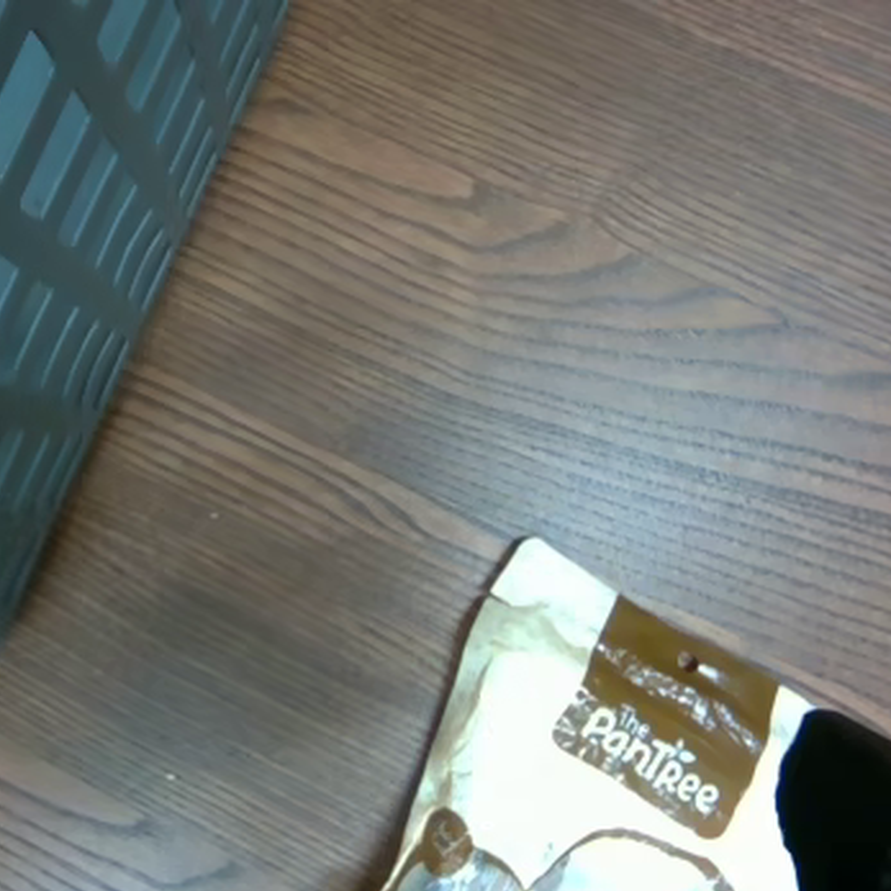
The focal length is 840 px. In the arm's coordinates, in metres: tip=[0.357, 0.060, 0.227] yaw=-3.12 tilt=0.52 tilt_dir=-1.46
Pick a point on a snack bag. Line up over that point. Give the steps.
Snack bag: pixel (594, 799)
Spot straight below the gripper: (358, 585)
Offset right in the picture ~ 0.087 m
Offset up in the picture ~ -0.074 m
Picture right, in the arm's axes = (cos(yaw), sin(yaw)) = (cos(-3.12), sin(-3.12)) = (-1.000, -0.022)
Picture up, in the arm's axes = (-sin(yaw), cos(yaw)) = (0.022, -1.000)
Move = offset right * picture right + offset up * picture up = 0.087 * (-1.000, -0.022) + (-0.074) * (0.022, -1.000) = (-0.089, 0.072) m
Goal = tip + move = (0.357, 0.060) + (-0.089, 0.072) = (0.268, 0.132) m
Distance to move = sqrt((-0.089)**2 + 0.072**2) = 0.114 m
Lined up before moving (within 0.02 m)? 0.114 >= 0.02, so no
